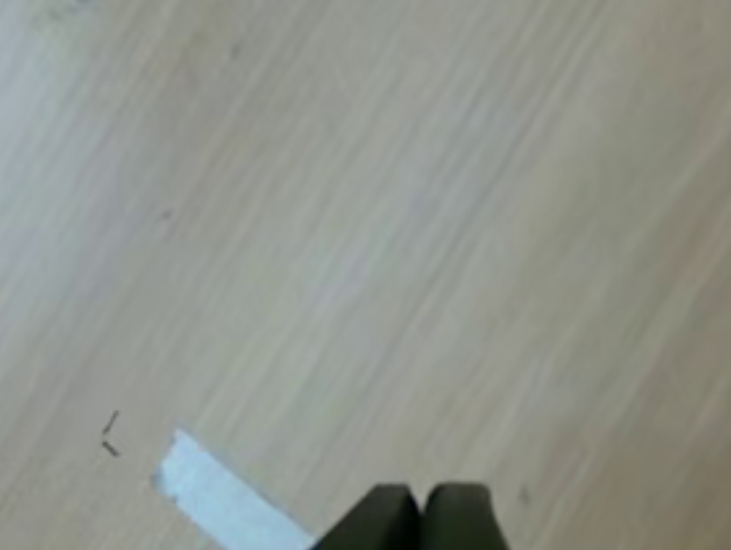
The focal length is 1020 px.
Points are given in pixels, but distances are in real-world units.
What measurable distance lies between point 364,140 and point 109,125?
0.196 feet

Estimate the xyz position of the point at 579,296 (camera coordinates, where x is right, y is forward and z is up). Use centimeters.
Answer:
(3.6, 16.9, -0.4)

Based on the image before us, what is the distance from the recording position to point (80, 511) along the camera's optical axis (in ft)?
0.688

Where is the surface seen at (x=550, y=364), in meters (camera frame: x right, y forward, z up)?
(0.031, 0.170, -0.015)

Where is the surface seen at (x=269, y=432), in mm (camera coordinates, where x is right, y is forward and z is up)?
(-17, 193, -29)

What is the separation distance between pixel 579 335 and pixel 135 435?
0.090 metres

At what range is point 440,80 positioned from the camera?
18.7 centimetres

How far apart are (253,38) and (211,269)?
0.047 m

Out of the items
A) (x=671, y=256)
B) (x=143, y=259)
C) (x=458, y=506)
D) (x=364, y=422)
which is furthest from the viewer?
(x=143, y=259)

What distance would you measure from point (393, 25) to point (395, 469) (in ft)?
0.269

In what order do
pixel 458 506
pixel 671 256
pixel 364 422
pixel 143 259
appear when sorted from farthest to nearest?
pixel 143 259, pixel 364 422, pixel 671 256, pixel 458 506

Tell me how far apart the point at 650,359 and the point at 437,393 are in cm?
3.8

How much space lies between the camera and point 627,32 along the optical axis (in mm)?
171

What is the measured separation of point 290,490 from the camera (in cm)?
18.9

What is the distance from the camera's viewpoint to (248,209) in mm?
202

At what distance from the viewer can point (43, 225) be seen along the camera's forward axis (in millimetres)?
225

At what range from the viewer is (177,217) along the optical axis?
210mm

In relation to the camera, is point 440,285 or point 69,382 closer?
point 440,285

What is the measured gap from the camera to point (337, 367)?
0.617ft

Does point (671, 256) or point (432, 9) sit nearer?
point (671, 256)

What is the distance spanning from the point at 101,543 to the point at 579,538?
0.095 metres

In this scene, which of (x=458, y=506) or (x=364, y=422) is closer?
(x=458, y=506)

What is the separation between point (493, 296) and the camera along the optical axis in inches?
6.93
